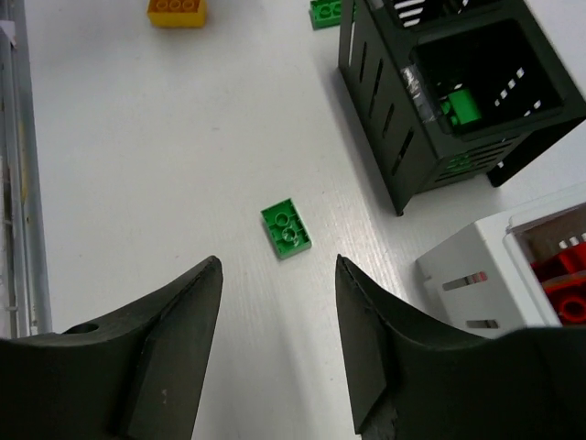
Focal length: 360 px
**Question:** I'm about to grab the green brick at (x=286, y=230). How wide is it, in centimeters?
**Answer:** Approx. 3.6 cm

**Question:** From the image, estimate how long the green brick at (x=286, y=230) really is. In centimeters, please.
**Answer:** Approx. 5.2 cm

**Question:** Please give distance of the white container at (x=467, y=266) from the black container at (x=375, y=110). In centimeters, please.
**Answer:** Approx. 15.7 cm

